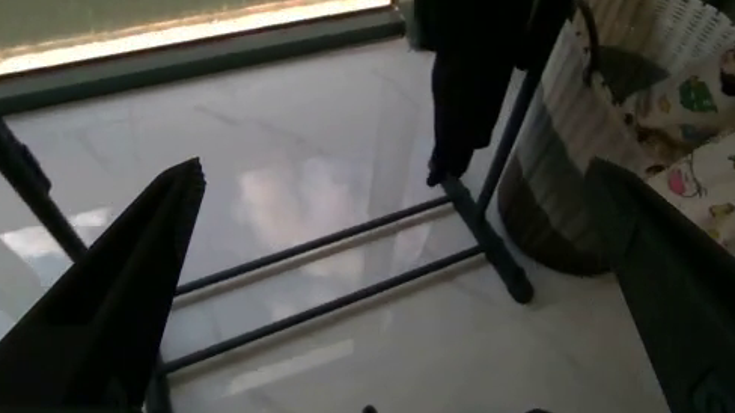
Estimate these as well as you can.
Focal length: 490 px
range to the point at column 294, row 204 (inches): 42.8
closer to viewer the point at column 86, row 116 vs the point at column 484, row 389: point at column 484, row 389
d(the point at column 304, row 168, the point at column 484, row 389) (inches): 23.5
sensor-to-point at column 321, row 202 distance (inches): 43.0
